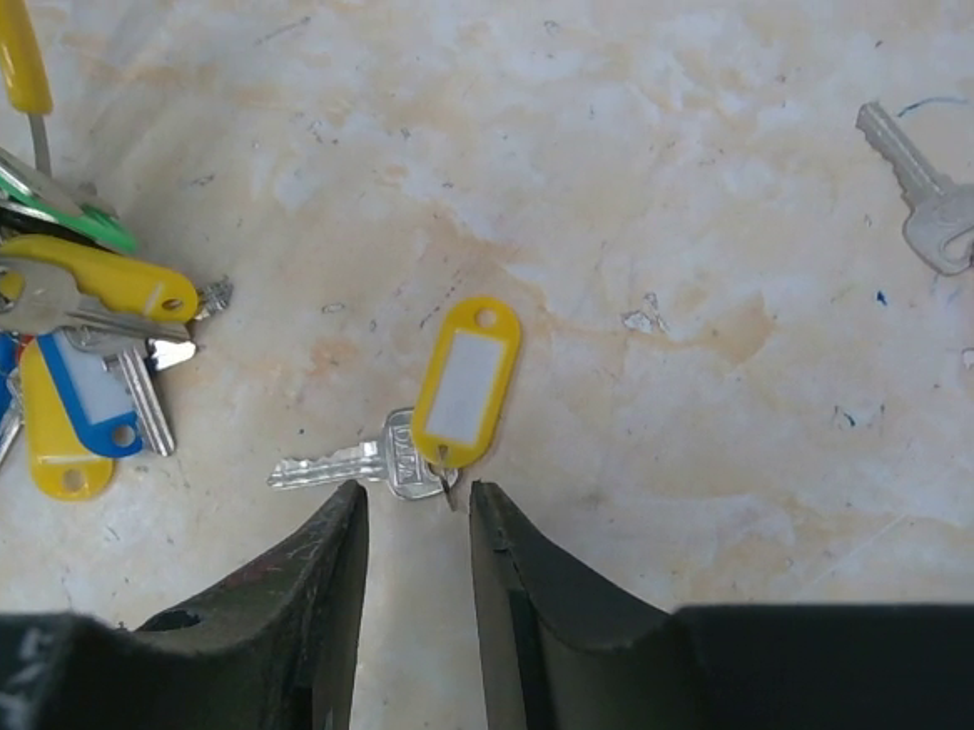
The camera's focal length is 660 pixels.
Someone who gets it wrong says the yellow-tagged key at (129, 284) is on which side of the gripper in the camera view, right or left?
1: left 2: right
2
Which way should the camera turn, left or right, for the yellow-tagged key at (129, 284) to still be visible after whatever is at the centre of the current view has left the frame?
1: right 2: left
2
